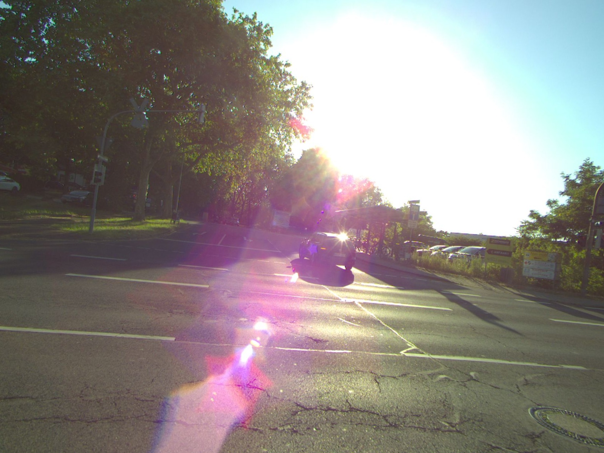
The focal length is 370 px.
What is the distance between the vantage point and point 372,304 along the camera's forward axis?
8.66 metres

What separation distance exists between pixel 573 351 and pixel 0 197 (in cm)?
3888

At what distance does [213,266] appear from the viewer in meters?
12.2

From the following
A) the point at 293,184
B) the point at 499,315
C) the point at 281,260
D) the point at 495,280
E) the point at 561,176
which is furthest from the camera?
the point at 293,184

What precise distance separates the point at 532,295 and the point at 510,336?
1027cm

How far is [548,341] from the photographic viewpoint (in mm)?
7145

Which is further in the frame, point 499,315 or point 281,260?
point 281,260

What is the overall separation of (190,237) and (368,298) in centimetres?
1739

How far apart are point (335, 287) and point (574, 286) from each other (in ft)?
51.4

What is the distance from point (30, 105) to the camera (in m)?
20.5

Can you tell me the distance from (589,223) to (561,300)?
6624 millimetres

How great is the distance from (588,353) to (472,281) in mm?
11489

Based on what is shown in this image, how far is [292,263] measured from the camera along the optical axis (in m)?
16.2

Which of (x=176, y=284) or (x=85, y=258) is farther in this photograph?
(x=85, y=258)

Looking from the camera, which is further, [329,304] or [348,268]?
[348,268]

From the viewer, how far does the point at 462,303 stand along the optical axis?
10998 mm

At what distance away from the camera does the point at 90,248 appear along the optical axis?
1329 centimetres

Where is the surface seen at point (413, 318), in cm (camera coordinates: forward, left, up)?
(770, -234, -185)

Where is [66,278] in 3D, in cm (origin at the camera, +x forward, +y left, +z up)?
(754, 471, -99)

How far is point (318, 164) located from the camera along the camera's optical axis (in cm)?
5609

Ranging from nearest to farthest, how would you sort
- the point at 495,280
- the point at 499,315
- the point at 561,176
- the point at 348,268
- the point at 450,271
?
the point at 499,315
the point at 348,268
the point at 495,280
the point at 450,271
the point at 561,176

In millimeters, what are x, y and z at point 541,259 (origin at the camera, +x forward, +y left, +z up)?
(18366, -11987, -1596)

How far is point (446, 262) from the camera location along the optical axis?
2145 centimetres
